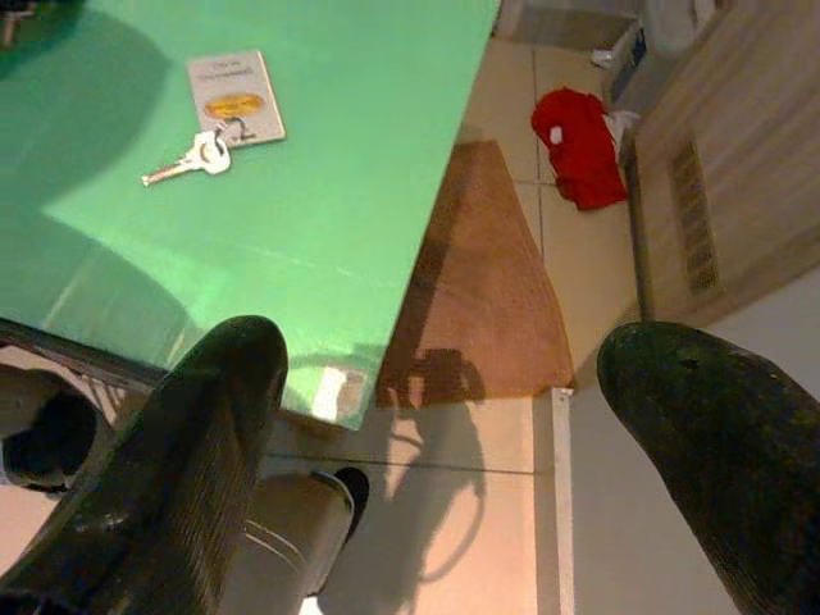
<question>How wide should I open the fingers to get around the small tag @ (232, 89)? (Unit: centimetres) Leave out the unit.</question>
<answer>4.8</answer>
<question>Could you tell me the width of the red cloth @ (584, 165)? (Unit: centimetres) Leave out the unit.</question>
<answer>10.9</answer>
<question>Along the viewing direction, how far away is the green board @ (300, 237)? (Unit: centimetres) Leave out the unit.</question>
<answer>30.0</answer>
